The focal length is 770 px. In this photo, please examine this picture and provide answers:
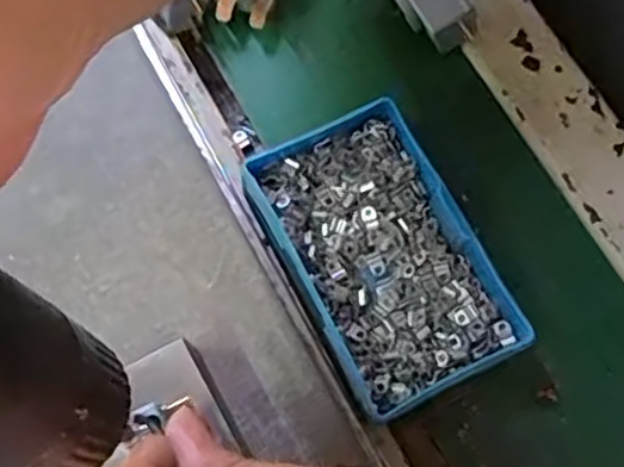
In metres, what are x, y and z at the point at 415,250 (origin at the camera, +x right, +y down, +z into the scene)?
(0.043, 0.007, 0.314)

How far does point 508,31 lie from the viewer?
1.145 ft

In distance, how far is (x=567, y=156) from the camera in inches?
13.07

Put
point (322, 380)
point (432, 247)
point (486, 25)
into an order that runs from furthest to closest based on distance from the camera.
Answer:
1. point (486, 25)
2. point (432, 247)
3. point (322, 380)

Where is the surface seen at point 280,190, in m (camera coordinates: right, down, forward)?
(-0.013, -0.018, 0.315)

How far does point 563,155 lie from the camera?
0.333 metres

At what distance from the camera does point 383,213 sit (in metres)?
0.317

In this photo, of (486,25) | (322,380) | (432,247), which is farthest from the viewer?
(486,25)

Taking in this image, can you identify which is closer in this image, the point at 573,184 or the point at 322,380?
the point at 322,380

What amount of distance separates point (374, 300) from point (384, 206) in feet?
0.130

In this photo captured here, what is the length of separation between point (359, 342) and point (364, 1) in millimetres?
161

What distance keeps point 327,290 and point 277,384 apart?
0.049 metres

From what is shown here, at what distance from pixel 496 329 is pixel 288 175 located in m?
0.104

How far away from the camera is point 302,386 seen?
0.914 ft

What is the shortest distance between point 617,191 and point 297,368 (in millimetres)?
158

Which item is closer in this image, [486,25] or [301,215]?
[301,215]

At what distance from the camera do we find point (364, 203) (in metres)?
0.318

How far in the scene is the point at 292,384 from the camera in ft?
0.909

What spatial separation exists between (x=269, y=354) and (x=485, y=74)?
0.535 ft

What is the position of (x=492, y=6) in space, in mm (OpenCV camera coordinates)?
(83, -104, 352)

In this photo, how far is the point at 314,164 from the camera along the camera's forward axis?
1.046 feet

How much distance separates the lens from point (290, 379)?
277mm

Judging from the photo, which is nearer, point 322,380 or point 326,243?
point 322,380
